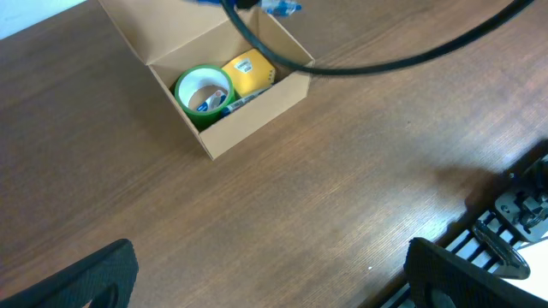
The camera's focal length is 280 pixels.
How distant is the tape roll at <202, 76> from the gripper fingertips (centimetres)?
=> Roughly 41.0 cm.
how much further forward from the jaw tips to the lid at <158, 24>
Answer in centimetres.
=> 35.9 cm.
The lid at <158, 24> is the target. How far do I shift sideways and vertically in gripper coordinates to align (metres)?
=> It's 0.163 m to the left and 0.066 m up in the gripper's frame.
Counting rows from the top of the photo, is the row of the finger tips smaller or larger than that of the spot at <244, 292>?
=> The row number is smaller for the finger tips.
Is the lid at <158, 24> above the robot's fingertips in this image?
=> Yes.
